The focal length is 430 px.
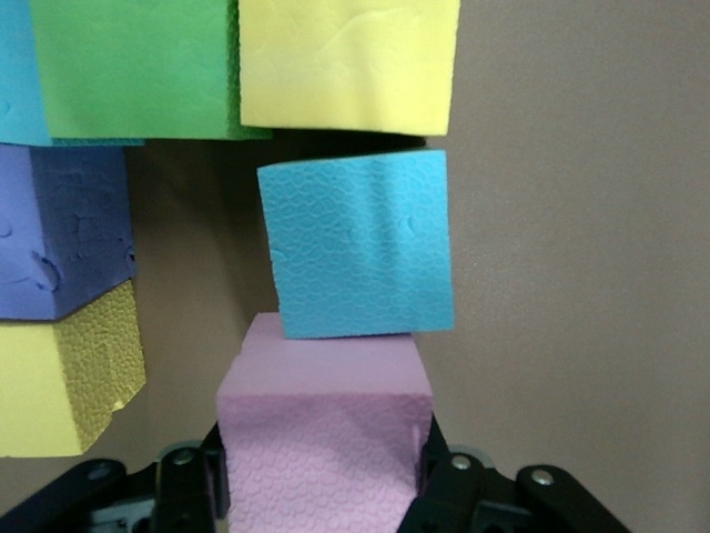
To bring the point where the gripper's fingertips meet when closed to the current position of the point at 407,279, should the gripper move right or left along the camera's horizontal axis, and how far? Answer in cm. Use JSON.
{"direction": "right", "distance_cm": 2.7}

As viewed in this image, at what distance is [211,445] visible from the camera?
0.123m

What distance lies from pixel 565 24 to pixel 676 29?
42 mm

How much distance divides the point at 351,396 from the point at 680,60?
182 millimetres

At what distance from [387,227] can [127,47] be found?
0.308 feet

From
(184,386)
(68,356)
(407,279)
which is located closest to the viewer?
(407,279)

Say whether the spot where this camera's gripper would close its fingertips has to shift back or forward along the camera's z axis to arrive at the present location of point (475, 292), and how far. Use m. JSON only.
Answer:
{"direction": "forward", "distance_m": 0.037}

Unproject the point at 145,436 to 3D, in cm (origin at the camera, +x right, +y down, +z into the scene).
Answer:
(-11.9, 9.2, 23.8)

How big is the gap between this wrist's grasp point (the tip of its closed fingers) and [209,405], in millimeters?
96

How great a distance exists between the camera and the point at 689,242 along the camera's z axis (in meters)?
0.188

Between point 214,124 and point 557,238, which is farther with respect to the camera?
point 557,238

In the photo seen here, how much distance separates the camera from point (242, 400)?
0.118 meters

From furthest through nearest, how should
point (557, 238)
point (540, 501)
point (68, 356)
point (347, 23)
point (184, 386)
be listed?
point (184, 386) > point (557, 238) > point (68, 356) > point (347, 23) > point (540, 501)

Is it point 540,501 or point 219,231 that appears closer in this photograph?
point 540,501

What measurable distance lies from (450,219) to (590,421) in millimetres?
128

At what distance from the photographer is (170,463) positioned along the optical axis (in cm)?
11.2

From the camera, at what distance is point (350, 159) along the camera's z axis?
0.133 meters

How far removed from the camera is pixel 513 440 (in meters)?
0.223

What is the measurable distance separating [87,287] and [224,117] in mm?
96

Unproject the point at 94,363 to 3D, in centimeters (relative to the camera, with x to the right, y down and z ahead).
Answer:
(-11.3, 3.9, 18.2)

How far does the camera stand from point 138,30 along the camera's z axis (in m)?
0.124

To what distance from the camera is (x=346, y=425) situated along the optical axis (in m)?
0.121

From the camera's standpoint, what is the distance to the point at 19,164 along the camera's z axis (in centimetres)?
13.8

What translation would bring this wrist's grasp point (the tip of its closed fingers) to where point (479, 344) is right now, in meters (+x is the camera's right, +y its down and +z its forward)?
(0.069, -0.026, 0.045)

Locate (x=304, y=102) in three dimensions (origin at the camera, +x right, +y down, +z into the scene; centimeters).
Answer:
(-1.6, -5.0, 12.8)

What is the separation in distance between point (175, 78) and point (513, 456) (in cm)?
22.9
